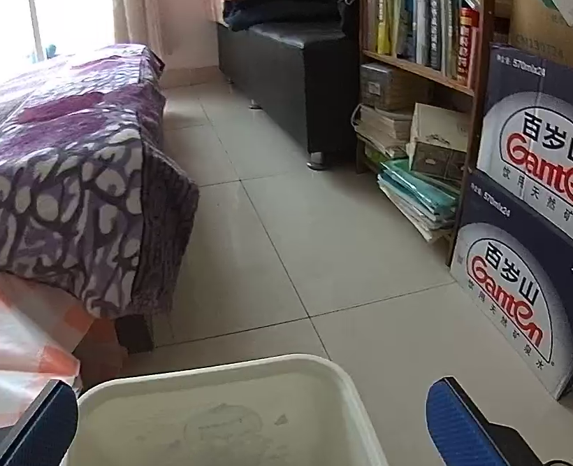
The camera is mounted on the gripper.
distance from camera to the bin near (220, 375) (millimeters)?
323 mm
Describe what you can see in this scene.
This is a room at home, with a purple patterned cover draped over a bed-like piece of furniture on the left and a long black seat further back. On the right, a wooden shelf holds books and stacks of paper, next to stacked dark blue cartons with red lettering. A pale, open plastic container sits in the foreground between two dark gripper fingertips.
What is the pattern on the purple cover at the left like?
Pale rounded blotches on purple
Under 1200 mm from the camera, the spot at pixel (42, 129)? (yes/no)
Yes
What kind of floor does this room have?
The room has a floor of large, pale tiles.
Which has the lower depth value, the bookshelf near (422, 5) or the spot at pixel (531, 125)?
The spot at pixel (531, 125)
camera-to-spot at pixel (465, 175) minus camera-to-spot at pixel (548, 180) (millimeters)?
208 mm
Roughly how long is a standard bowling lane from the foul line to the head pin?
It is about 18 metres, or 60 feet, long.
